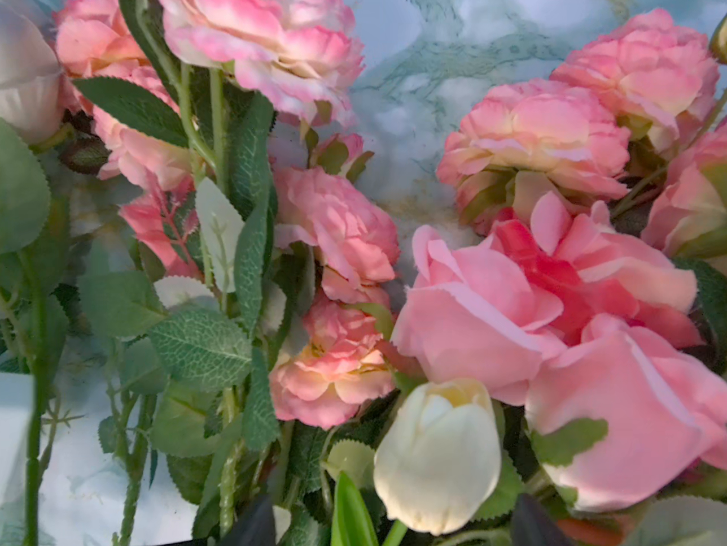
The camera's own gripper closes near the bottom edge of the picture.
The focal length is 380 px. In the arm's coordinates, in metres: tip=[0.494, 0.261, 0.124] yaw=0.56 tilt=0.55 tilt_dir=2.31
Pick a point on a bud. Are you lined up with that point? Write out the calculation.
Bud: pixel (438, 452)
Spot straight below the gripper: (390, 488)
Error right in the image ≈ 0.014 m
Error up in the image ≈ 0.013 m
Image right, in the arm's axes = (cos(yaw), sin(yaw)) = (cos(0.56), sin(0.56)) = (0.847, 0.531)
Image up, in the arm's axes = (-sin(yaw), cos(yaw)) = (-0.531, 0.847)
Move = error right · image right + error up · image up = 0.014 · (0.847, 0.531) + 0.013 · (-0.531, 0.847) = (0.005, 0.018) m
New position = tip + move = (0.494, 0.261) + (0.005, 0.018) = (0.499, 0.279) m
Distance to move = √(0.005² + 0.018²) = 0.019 m
Lined up (within 0.02 m)? 0.019 < 0.02, so yes
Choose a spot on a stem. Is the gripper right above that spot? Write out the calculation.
Stem: pixel (393, 539)
Spot straight below the gripper: (390, 488)
Error right in the image ≈ -0.001 m
Error up in the image ≈ -0.024 m
Image right, in the arm's axes = (cos(yaw), sin(yaw)) = (cos(0.56), sin(0.56)) = (0.847, 0.531)
Image up, in the arm's axes = (-sin(yaw), cos(yaw)) = (-0.531, 0.847)
Move = error right · image right + error up · image up = -0.001 · (0.847, 0.531) + (-0.024) · (-0.531, 0.847) = (0.012, -0.021) m
New position = tip + move = (0.494, 0.261) + (0.012, -0.021) = (0.506, 0.240) m
Distance to move = √(0.012² + (-0.021)²) = 0.024 m
Lined up (within 0.02 m)? 0.024 ≥ 0.02, so no
